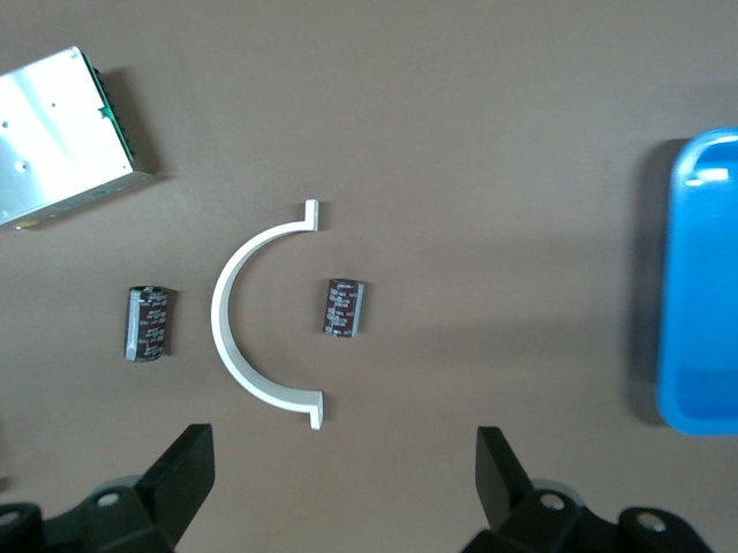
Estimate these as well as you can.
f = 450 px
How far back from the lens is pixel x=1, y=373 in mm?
409 millimeters

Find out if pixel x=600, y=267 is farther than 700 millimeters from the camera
Nope

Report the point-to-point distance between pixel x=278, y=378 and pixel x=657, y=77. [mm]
425 millimeters

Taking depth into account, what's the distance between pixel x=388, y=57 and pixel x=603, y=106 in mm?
190 millimeters

